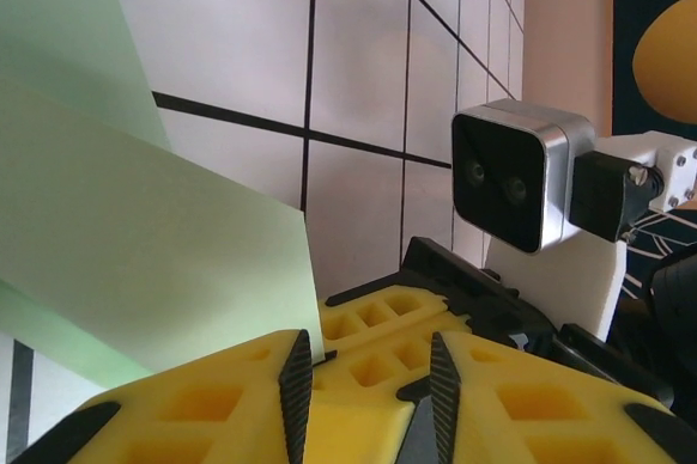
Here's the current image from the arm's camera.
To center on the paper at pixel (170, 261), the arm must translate left.
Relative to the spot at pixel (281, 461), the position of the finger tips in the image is higher.
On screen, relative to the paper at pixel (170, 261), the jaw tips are lower.
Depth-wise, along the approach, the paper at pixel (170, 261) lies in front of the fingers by 0.008 m.
